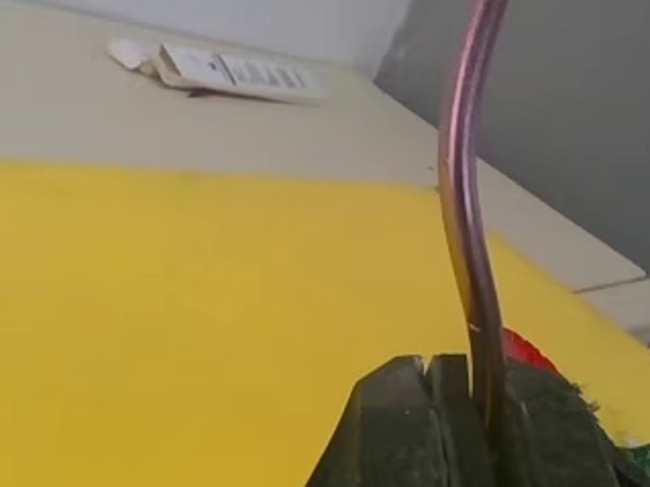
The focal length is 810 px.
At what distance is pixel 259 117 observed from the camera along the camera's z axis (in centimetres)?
59.5

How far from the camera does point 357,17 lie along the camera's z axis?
85.1 centimetres

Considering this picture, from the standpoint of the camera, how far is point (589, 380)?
0.39m

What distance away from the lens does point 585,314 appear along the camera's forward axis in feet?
1.52

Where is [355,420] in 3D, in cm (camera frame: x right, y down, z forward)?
(0.3, 1.6, 7.2)

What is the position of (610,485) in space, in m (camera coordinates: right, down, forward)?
(0.023, 0.020, 0.063)

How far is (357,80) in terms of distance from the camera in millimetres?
868

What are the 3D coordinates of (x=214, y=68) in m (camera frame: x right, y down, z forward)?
(-0.078, -0.125, 0.602)

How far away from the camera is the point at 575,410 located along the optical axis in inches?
2.83

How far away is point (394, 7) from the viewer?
2.883 feet

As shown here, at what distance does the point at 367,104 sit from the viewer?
783 millimetres

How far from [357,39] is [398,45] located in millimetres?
56

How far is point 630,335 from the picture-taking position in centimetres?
46.3
